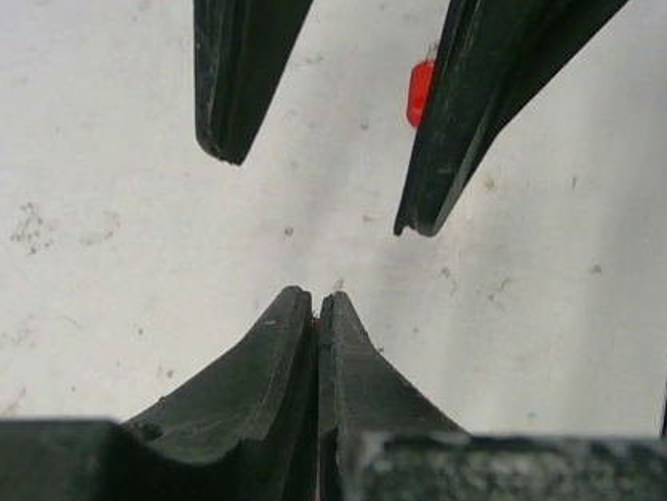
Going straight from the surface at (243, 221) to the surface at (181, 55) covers 14.4 centimetres.
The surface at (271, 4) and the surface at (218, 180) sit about 26.4 centimetres from each other.
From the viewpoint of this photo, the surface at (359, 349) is 10.6 centimetres away.
